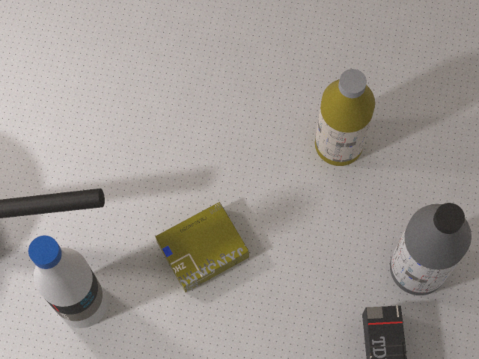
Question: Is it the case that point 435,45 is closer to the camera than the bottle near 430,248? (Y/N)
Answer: N

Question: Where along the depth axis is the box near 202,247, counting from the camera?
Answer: 1137 mm

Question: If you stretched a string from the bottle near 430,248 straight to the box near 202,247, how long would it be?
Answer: 283 mm

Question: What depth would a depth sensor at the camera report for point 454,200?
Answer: 1183 mm

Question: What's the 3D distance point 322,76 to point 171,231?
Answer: 296 mm

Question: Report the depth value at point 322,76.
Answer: 1247 mm

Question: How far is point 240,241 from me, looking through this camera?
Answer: 1139 mm

